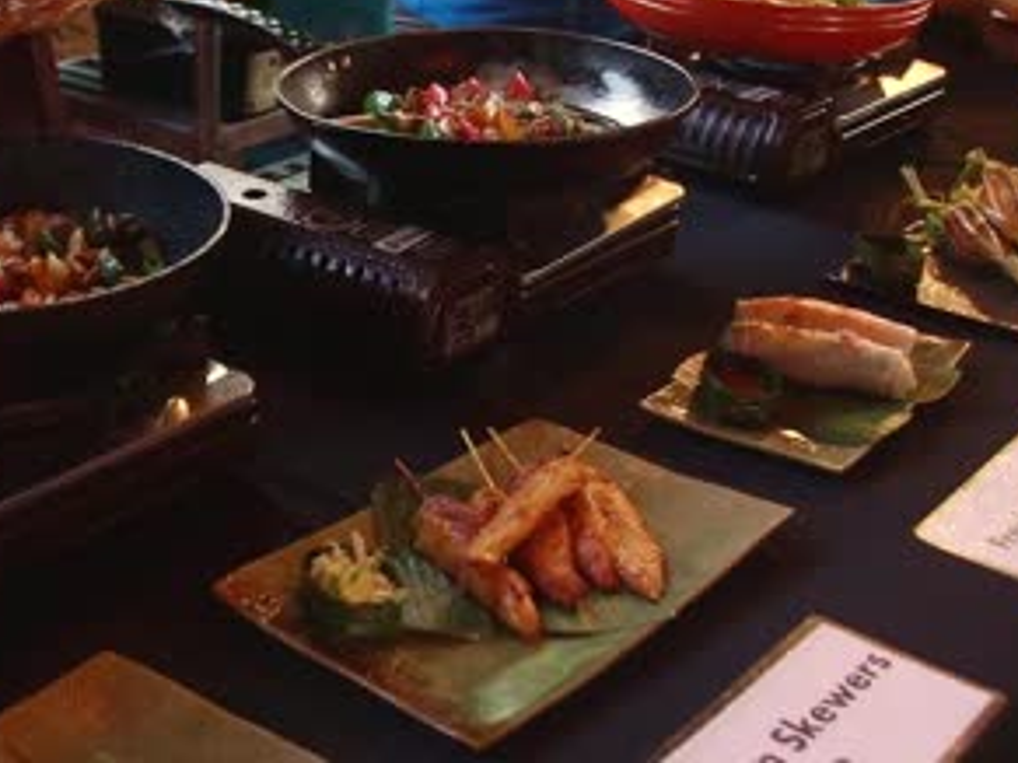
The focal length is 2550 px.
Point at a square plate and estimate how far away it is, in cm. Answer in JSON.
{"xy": [505, 659], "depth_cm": 144.1}
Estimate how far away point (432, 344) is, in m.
1.736
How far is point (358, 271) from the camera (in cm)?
175.5
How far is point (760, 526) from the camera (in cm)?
157.0
